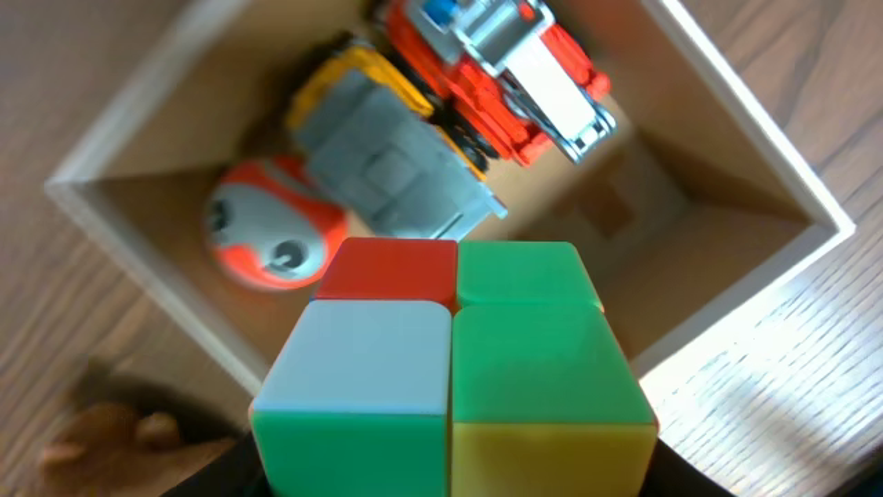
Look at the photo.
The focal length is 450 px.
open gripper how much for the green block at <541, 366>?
2.5 cm
